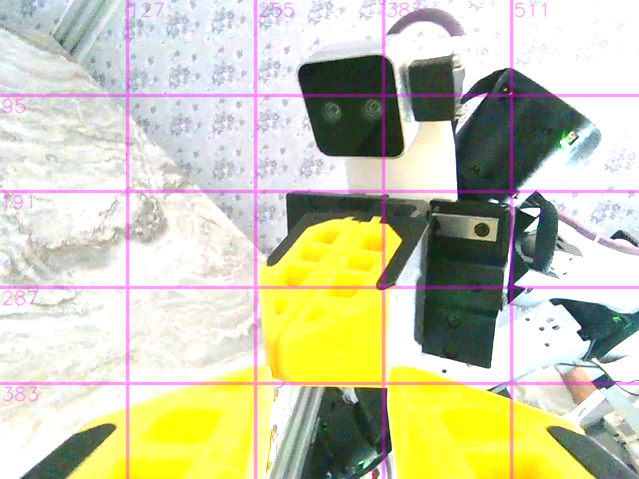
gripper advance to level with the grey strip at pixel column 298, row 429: 25.8 cm
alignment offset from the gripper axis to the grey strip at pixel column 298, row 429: left: 3.0 cm, down: 34.9 cm
